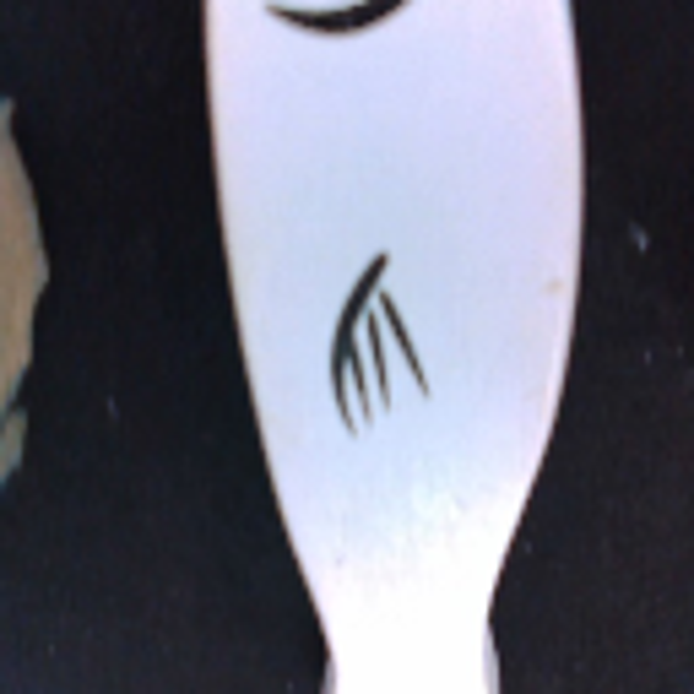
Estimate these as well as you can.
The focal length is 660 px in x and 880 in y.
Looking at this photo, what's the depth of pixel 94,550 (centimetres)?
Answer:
About 8.3 centimetres.
